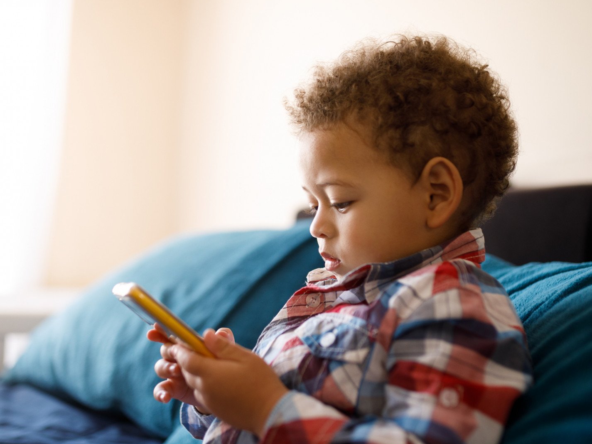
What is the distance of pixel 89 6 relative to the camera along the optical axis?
7.82 feet

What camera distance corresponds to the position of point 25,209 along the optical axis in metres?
2.16

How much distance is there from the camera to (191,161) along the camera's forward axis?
2.49 meters

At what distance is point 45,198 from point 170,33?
2.78 ft

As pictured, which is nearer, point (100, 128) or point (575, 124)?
point (575, 124)

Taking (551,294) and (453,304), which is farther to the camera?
(551,294)

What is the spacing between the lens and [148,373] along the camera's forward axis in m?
1.09

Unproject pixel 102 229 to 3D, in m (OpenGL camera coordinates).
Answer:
(-0.74, -0.03, -2.43)

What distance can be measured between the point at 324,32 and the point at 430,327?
141cm

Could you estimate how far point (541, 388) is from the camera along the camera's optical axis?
55 cm

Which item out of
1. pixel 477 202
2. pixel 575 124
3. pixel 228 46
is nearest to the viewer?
pixel 477 202

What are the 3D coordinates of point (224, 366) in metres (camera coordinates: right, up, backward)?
(-0.06, -0.13, -0.55)

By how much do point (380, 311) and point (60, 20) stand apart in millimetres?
2029

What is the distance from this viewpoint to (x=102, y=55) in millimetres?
2420

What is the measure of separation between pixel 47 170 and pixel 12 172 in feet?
0.38

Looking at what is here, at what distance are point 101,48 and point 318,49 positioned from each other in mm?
1022

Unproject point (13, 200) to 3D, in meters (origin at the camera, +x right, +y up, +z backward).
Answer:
(-0.95, 0.07, -2.14)

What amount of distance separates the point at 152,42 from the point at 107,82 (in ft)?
0.81

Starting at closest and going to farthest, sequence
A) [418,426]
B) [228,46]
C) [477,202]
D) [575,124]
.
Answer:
1. [418,426]
2. [477,202]
3. [575,124]
4. [228,46]

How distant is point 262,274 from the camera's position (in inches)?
44.7

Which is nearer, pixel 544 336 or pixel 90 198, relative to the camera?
pixel 544 336

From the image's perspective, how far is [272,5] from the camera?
6.70 ft

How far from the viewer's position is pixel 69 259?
2369 millimetres
